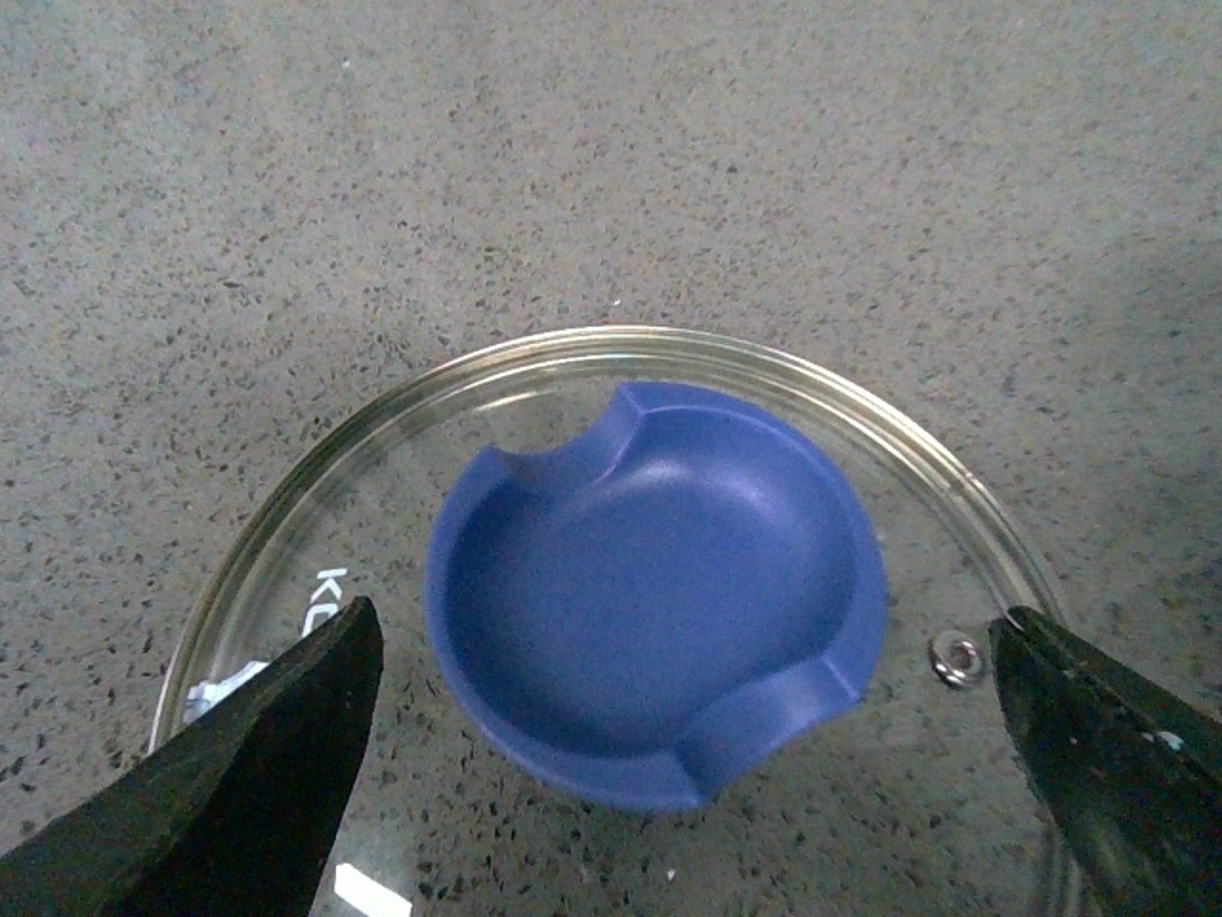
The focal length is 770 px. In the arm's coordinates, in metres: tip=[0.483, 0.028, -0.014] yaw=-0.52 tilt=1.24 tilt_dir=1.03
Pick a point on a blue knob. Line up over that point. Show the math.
Blue knob: at (657, 612)
Going straight down, the gripper lands at: (675, 630)
Offset right in the image ~ -0.002 m
Offset up in the image ~ 0.001 m
Image right, in the arm's axes = (cos(yaw), sin(yaw)) = (cos(-0.52), sin(-0.52)) = (0.868, -0.497)
Image up, in the arm's axes = (-sin(yaw), cos(yaw)) = (0.497, 0.868)
Move = offset right * image right + offset up * image up = -0.002 * (0.868, -0.497) + 0.001 * (0.497, 0.868) = (-0.001, 0.002) m
Target = tip + move = (0.483, 0.028) + (-0.001, 0.002) = (0.482, 0.030) m
Distance to move = sqrt((-0.001)**2 + 0.002**2) = 0.002 m
Lined up before the move (within 0.02 m)? 0.002 < 0.02, so yes
